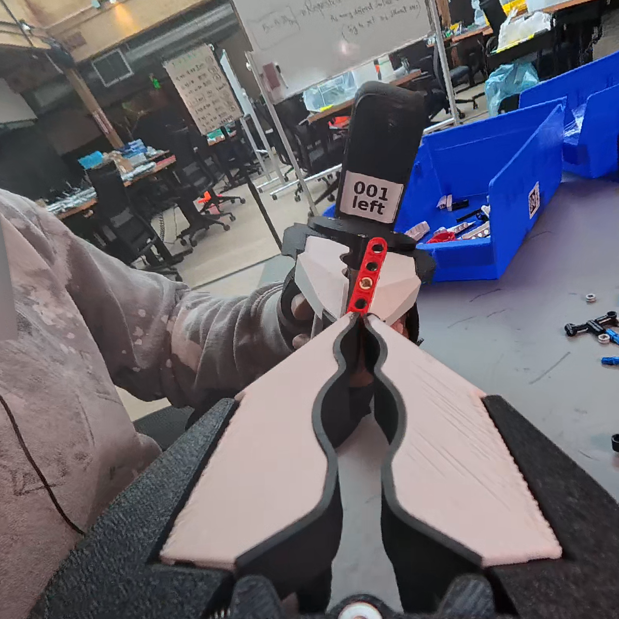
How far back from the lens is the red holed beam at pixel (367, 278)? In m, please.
Roughly 0.160m.

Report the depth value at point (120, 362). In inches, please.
Somewhere near 17.6in.

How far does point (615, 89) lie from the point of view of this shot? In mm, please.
Depth: 482mm.

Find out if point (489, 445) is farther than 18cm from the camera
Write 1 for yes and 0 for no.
0

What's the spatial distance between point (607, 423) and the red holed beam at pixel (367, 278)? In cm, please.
19.5cm or so.

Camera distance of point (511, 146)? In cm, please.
About 59.5cm from the camera.

